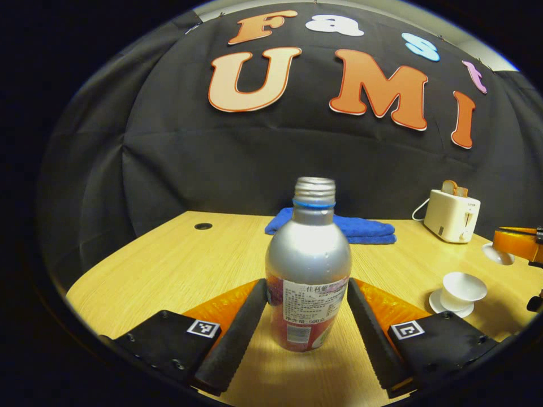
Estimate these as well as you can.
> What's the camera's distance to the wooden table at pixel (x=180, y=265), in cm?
26.7 centimetres.
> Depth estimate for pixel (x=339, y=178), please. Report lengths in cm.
46.7 centimetres.
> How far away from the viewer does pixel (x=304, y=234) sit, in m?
0.100 metres.
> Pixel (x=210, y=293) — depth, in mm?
212 millimetres.
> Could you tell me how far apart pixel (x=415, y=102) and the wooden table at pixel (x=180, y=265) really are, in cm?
75.4 centimetres.
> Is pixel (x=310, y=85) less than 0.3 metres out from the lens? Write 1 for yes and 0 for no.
0
